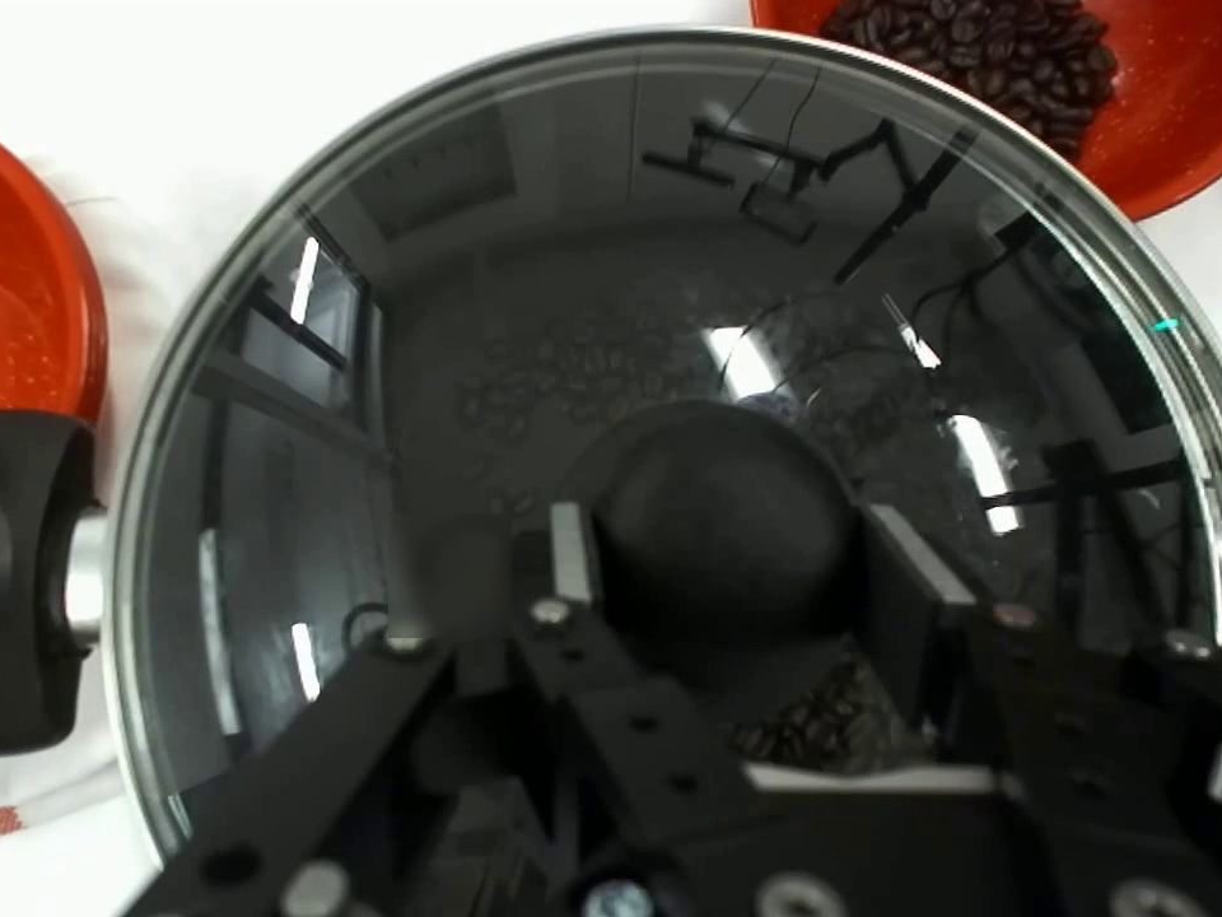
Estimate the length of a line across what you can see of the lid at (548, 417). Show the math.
True size ~ 23.7 cm
Edge pixels: (124, 483), (1200, 317)
Apparent size = sqrt((1200 - 124)**2 + (483 - 317)**2) = 1089 px
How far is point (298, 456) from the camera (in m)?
0.21
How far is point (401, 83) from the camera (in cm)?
35.2
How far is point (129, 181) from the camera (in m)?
0.35
